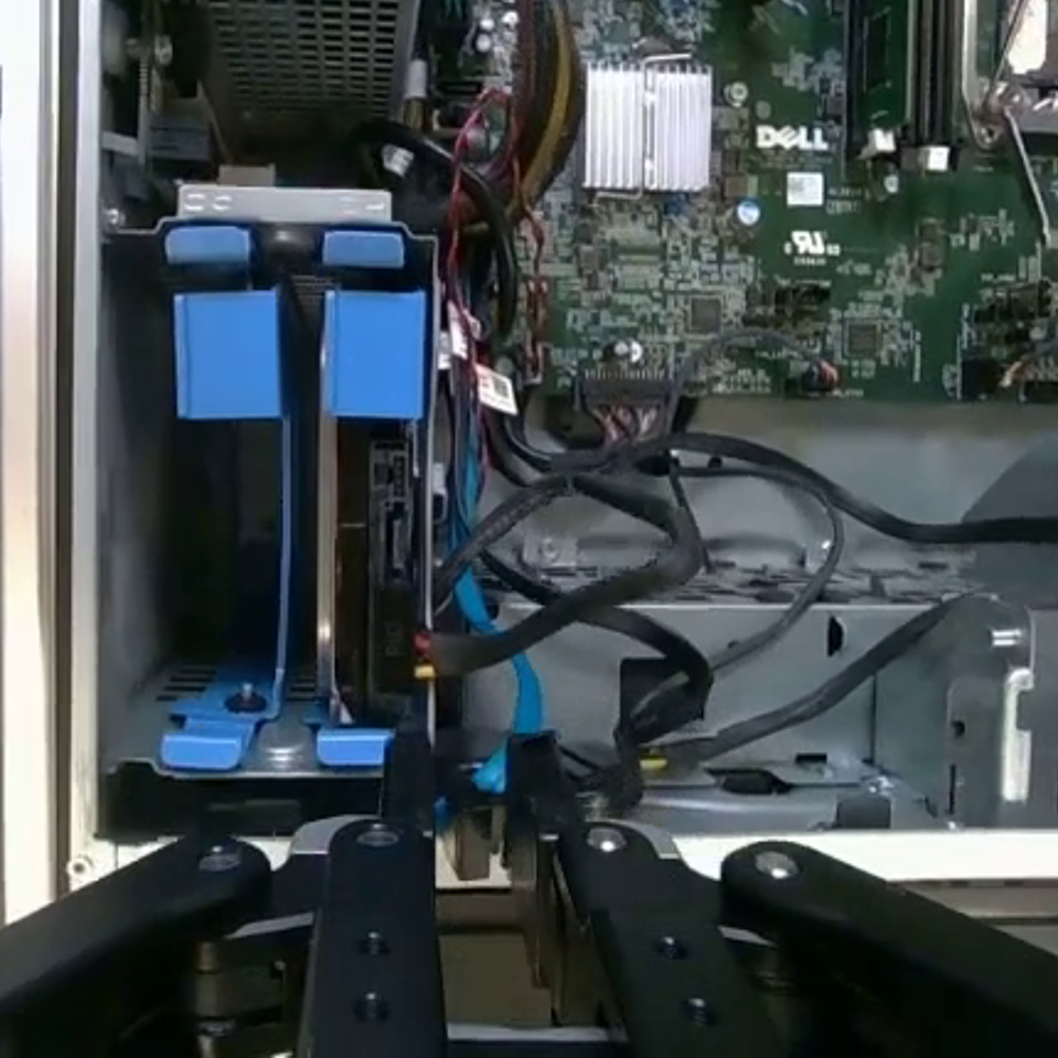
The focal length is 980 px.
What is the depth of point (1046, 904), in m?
0.20
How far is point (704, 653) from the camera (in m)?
0.27
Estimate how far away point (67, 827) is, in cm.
19.0
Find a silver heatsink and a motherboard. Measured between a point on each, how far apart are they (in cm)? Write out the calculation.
Silver heatsink: pixel (648, 109), depth ≈ 33.6 cm
Motherboard: pixel (921, 239), depth ≈ 34.9 cm
Offset in the image plane ≈ 11.0 cm
Depth offset = 34.9 - 33.6 = 1.3 cm
Distance = √(offset in the image plane² + depth offset²) = √(11.0² + 1.3²) = 11.1 cm
